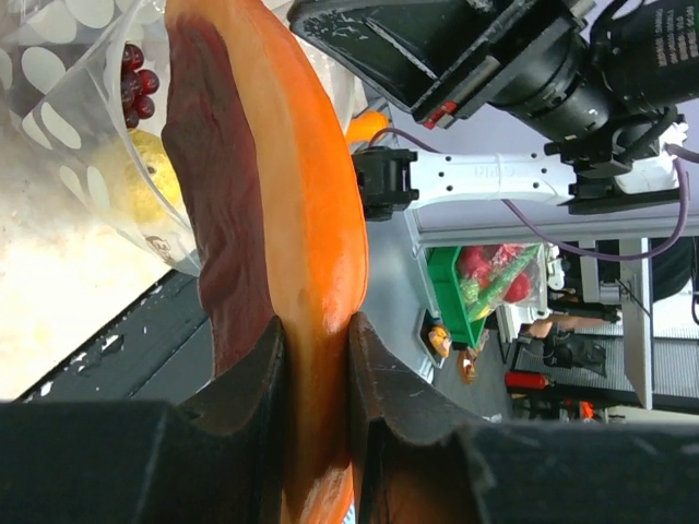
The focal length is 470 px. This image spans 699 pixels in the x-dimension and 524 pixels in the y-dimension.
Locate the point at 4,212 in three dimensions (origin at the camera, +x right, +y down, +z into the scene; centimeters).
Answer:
(-25.1, -3.6, 32.6)

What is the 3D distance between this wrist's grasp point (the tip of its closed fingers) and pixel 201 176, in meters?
0.08

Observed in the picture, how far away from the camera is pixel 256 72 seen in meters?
0.15

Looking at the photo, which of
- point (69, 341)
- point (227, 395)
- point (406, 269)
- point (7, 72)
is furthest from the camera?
point (406, 269)

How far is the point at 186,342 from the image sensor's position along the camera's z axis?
46.2 centimetres

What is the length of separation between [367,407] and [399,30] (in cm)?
20.8

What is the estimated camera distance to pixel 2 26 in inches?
12.89

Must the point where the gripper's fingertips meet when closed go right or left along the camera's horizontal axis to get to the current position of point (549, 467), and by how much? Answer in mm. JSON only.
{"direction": "right", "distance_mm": 23}

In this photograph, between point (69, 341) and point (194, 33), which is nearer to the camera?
point (194, 33)

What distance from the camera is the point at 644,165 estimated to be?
1.571ft

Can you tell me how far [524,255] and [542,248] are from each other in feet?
0.15

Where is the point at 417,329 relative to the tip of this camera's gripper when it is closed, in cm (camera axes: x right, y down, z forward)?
(14.5, 11.6, 81.5)

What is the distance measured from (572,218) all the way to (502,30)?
0.67 meters

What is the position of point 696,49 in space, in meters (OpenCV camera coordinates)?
(0.171, -0.105, 0.242)

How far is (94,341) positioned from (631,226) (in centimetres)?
79.1

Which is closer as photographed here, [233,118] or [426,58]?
[233,118]

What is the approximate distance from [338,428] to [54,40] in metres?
0.32

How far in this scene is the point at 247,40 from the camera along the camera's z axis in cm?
15.2

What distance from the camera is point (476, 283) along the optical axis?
1044 millimetres

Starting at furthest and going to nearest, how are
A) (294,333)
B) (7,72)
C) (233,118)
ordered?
1. (7,72)
2. (233,118)
3. (294,333)

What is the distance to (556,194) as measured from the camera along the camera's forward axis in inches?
22.50

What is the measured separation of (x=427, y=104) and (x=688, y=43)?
0.13m

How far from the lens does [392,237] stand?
0.88m

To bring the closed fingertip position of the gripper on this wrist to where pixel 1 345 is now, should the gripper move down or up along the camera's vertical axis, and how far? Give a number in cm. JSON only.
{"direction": "down", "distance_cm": 4.1}

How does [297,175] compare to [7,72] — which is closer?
[297,175]

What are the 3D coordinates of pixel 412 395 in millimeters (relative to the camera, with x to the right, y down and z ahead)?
(11, 24, 84)

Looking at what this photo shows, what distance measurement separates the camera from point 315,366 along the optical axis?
12.1 cm
